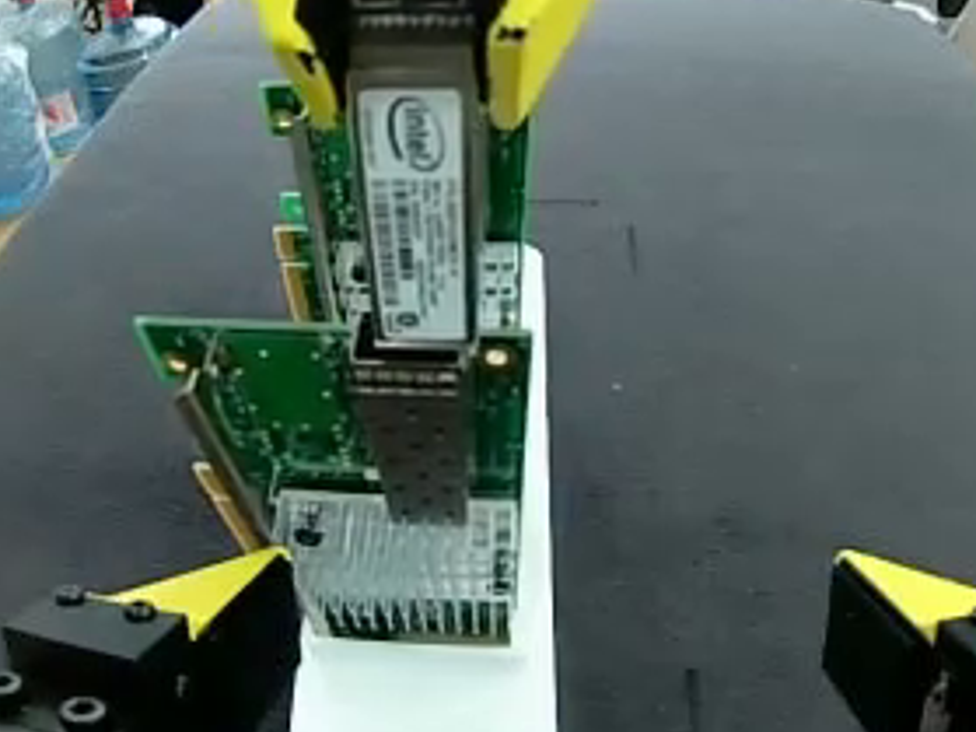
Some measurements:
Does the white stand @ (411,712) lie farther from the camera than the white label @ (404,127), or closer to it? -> Farther.
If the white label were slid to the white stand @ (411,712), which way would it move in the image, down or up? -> Down.
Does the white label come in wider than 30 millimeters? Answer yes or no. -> No.
